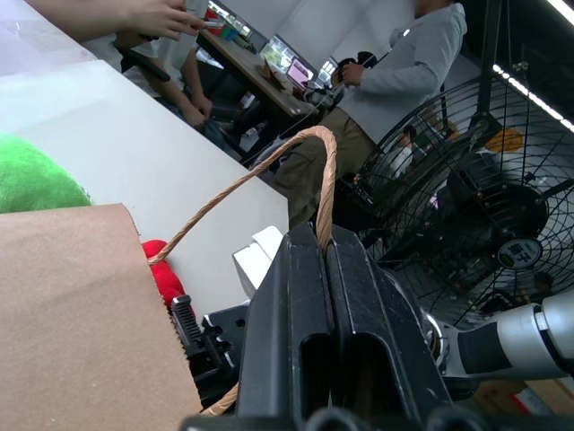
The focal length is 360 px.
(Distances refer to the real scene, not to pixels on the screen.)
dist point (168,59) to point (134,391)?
It comes to 131.3 centimeters.
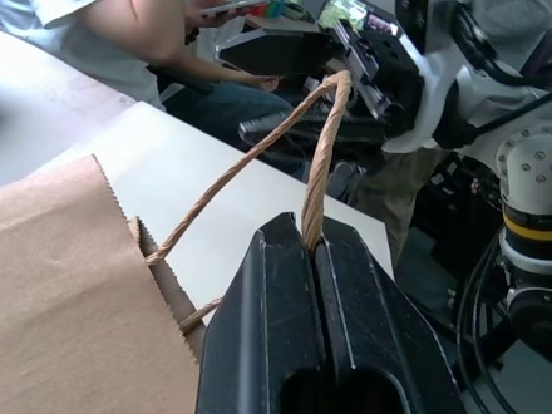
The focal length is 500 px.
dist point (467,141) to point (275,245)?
It comes to 25.7 centimeters.
